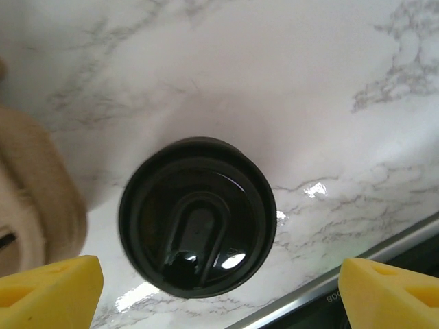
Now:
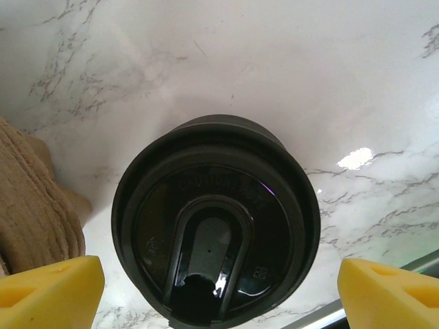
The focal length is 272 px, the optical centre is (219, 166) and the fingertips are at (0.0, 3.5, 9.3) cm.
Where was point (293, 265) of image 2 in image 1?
[256, 248]
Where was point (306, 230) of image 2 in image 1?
[266, 224]
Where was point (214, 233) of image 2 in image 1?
[201, 220]
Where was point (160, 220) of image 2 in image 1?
[161, 208]
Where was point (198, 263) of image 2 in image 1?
[187, 242]
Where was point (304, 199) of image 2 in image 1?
[266, 201]
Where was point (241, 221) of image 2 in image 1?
[222, 211]
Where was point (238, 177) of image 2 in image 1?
[222, 180]
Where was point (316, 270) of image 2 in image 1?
[271, 267]
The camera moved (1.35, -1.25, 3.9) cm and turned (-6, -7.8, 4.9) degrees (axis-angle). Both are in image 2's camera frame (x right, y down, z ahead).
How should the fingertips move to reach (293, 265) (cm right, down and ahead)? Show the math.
Match in image 1: (256, 248)
Lens distortion: small
With the camera's turn undone = (256, 248) rotated by (6, 7.8, -4.9) degrees = (299, 215)
Shift in y = 215 - 265 = -50 px
Pixels from centre = 215 - 166 = 49 px
Depth = (focal length * move down - pixels from centre * move ahead) / shift = (272 * (-1.25) - 49 * 3.9) / (-50) = (-340 - 191.1) / (-50) = -531.1 / (-50) = 10.6 cm
Right of the camera = (x - centre x) * depth / focal length = (293 - 219) * 10.6 / 272 = 2.9 cm
Down from the camera = (y - centre y) * depth / focal length = (265 - 166) * 10.6 / 272 = 3.9 cm
From the fingertips = (right, down, depth) - fingertips = (2.9, 3.9, 10.6) - (0.0, 3.5, 9.3) = (2.9, 0.4, 1.3) cm
Between the fingers? maybe
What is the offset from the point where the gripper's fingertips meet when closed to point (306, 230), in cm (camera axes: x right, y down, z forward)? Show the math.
Match in image 1: (266, 224)
Lens distortion: small
With the camera's turn undone = (266, 224) rotated by (6, 7.8, -4.9) degrees = (308, 190)
Shift in y = 190 - 230 = -40 px
Pixels from centre = 190 - 166 = 24 px
Depth = (focal length * move down - pixels from centre * move ahead) / shift = (272 * (-1.25) - 24 * 3.9) / (-40) = (-340 - 93.6) / (-40) = -433.6 / (-40) = 10.8 cm
Right of the camera = (x - centre x) * depth / focal length = (306 - 219) * 10.8 / 272 = 3.5 cm
Down from the camera = (y - centre y) * depth / focal length = (230 - 166) * 10.8 / 272 = 2.5 cm
From the fingertips = (right, down, depth) - fingertips = (3.5, 2.5, 10.8) - (0.0, 3.5, 9.3) = (3.5, -1.0, 1.5) cm
Between the fingers? no
